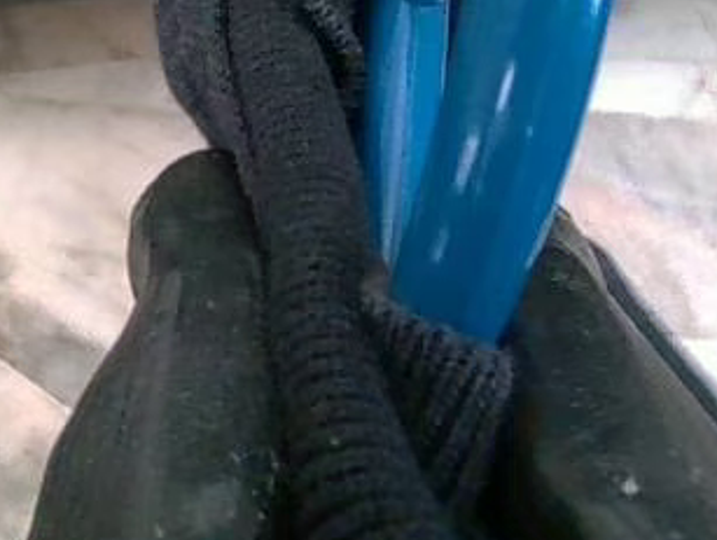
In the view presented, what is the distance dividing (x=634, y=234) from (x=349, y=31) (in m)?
0.94

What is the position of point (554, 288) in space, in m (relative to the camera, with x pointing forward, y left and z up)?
(0.071, -0.014, -0.001)

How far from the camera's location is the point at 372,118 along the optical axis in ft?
0.28

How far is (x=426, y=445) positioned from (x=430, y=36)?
39mm

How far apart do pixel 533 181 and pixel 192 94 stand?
4.5 centimetres

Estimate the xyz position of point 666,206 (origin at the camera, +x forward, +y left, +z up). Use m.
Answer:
(0.997, -0.314, 0.067)

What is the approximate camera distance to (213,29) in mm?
88

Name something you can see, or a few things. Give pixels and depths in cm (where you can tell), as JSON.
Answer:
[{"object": "black cloth", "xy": [272, 73], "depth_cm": 8.4}, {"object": "blue hanger", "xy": [519, 47]}]

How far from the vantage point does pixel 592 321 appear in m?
0.07

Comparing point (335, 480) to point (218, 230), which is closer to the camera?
point (335, 480)

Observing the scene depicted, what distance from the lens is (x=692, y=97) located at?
41.82 inches

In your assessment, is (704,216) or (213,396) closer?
(213,396)

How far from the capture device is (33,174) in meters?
0.99

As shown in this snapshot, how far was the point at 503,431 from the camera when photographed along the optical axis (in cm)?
6.3

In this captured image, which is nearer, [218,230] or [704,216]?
[218,230]

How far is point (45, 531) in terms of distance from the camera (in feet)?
0.20

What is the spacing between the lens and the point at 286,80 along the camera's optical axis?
83mm
